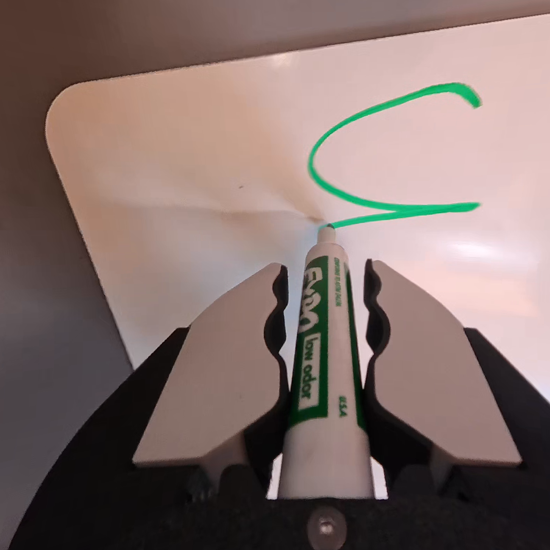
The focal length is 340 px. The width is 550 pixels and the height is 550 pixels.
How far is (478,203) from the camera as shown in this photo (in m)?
0.149

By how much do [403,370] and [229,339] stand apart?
0.148 feet

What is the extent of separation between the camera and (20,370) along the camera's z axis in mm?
198

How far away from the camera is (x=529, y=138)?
139 mm

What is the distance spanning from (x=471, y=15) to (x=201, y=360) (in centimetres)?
16.3

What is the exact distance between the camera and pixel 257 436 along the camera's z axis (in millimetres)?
68

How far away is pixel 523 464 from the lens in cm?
5.4

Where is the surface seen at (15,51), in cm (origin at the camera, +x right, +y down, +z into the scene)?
(-9.7, -8.5, 15.3)

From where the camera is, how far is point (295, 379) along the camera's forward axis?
8.1cm

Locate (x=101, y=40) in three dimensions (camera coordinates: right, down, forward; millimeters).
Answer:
(-64, -89, 149)

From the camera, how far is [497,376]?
0.071 m

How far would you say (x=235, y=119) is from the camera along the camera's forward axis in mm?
150

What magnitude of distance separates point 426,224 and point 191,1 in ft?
0.427

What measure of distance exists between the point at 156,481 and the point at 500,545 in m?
0.055

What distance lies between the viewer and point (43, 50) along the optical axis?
0.152 meters

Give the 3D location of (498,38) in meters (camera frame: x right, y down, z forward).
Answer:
(0.091, -0.095, 0.130)

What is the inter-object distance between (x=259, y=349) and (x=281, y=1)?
0.133 metres
